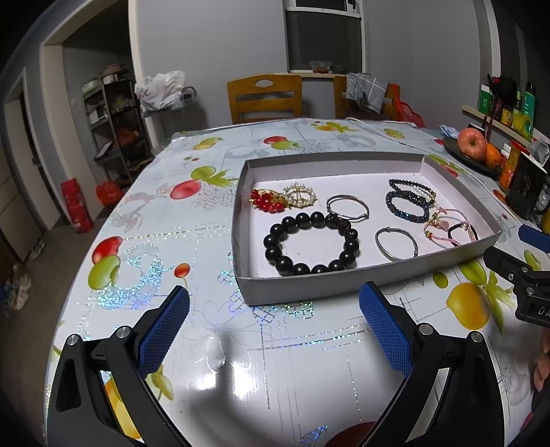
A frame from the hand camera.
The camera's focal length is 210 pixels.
pixel [205, 258] or pixel [335, 339] farther away: Pixel [205, 258]
pixel [419, 282] observed depth: 15 cm
3D dist pixel [205, 258] to pixel [419, 282]: 20 cm
extra depth of pixel [235, 116] over pixel [188, 381]: 97 cm
pixel [297, 336] camera distance: 13 cm
